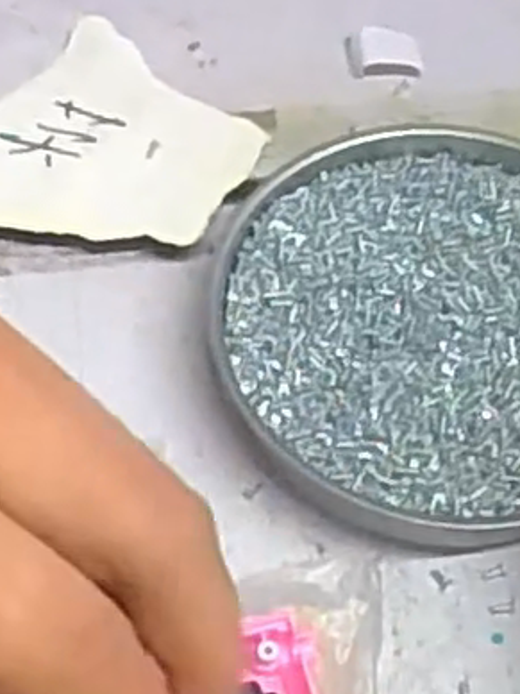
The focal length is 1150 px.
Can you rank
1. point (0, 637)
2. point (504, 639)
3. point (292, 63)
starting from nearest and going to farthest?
point (0, 637)
point (504, 639)
point (292, 63)

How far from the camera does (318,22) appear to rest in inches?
16.41

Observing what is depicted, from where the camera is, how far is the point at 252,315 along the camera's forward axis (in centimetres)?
33.8

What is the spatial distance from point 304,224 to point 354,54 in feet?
0.273

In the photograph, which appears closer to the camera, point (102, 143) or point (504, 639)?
point (504, 639)

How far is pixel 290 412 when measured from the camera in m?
0.326

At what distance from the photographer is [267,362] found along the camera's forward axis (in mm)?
334

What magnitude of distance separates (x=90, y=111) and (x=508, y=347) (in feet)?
0.525

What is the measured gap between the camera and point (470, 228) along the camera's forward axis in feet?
1.181

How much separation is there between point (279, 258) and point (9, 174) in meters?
0.096

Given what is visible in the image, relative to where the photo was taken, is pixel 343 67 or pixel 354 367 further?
pixel 343 67

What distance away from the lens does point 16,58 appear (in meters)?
0.403

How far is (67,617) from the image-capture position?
0.547 feet

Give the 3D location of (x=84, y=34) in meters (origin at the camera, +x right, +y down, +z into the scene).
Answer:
(-0.060, -0.108, 0.410)

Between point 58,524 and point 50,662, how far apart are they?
2.1 centimetres

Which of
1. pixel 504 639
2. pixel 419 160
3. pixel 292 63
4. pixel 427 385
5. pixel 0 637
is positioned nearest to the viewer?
pixel 0 637

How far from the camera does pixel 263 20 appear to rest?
41.8 centimetres

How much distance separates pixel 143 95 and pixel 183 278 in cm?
7.2

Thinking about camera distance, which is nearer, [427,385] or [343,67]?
[427,385]

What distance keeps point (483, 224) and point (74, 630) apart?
23.0 centimetres

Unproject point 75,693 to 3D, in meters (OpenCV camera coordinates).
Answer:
(-0.027, 0.051, 0.169)

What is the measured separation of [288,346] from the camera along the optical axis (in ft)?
1.107

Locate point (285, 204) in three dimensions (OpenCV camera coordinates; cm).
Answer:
(0.8, -4.3, 35.5)
